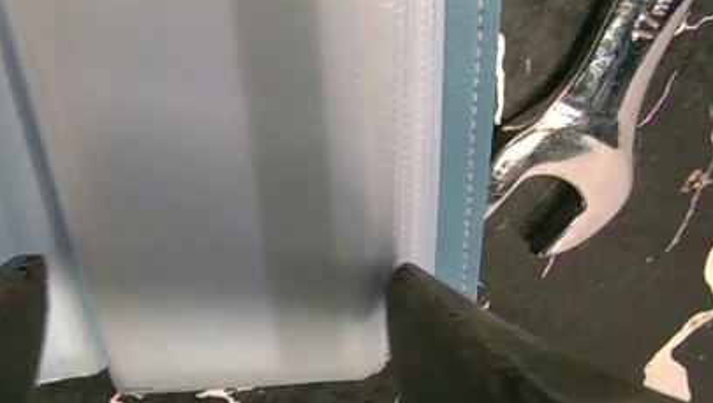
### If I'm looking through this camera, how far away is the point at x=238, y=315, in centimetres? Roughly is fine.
15

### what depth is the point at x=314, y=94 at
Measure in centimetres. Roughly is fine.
12

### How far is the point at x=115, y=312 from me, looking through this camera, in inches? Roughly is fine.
6

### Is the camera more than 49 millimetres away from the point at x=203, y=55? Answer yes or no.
Yes

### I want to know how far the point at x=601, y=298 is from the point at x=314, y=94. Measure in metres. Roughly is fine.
0.11

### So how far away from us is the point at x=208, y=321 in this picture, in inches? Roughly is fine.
6

